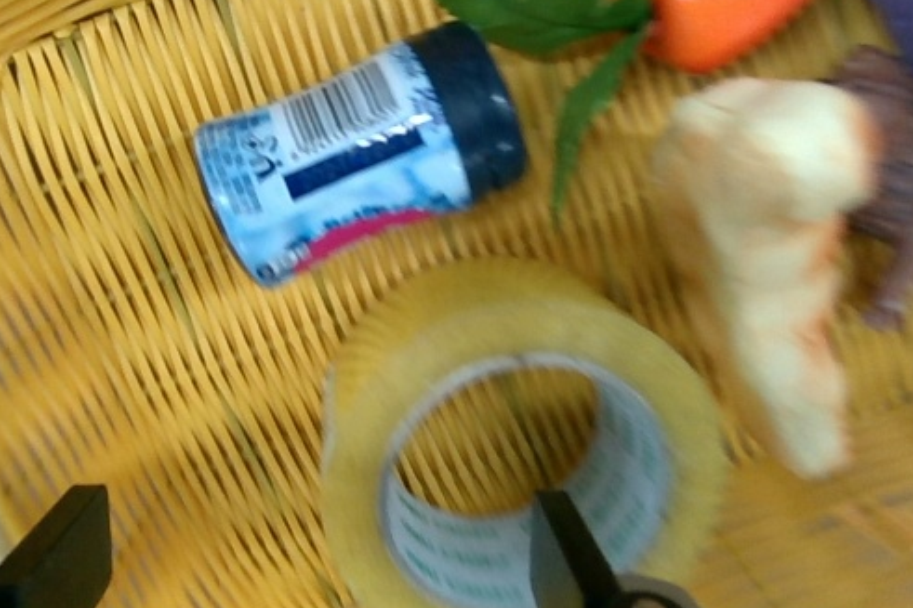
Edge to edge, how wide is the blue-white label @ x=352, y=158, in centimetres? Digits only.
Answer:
4.0
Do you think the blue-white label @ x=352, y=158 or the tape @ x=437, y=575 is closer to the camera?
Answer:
blue-white label
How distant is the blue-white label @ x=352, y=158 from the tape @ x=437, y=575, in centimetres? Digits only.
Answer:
12.6
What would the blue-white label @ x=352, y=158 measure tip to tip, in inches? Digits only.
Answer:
2.4
